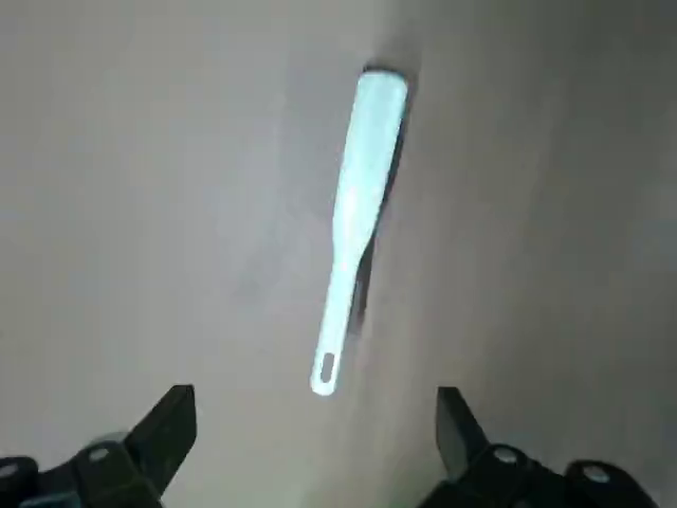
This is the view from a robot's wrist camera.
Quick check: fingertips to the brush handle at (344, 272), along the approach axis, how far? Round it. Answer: Close to 22 centimetres.
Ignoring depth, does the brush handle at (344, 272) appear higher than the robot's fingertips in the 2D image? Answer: Yes.
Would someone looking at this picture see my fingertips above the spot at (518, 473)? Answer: Yes.
